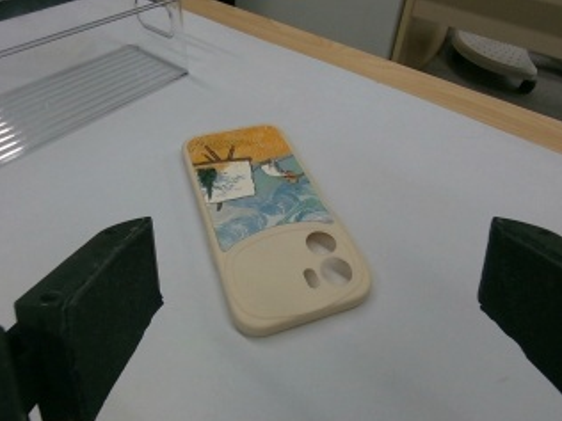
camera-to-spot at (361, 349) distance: 20cm
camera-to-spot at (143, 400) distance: 18cm
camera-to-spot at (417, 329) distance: 21cm
